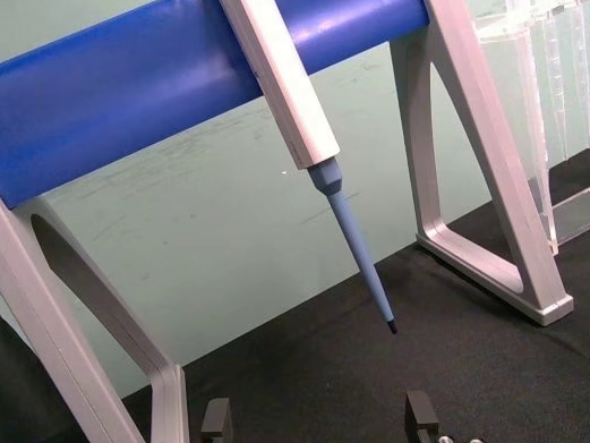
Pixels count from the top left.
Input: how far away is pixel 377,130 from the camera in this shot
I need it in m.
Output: 0.743 m
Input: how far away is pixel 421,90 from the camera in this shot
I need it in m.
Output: 0.340 m
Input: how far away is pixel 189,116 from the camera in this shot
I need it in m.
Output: 0.256 m
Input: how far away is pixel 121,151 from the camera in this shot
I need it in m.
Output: 0.252 m
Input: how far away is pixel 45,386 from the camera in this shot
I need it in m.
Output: 0.584 m
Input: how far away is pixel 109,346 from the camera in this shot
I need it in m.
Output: 0.681 m
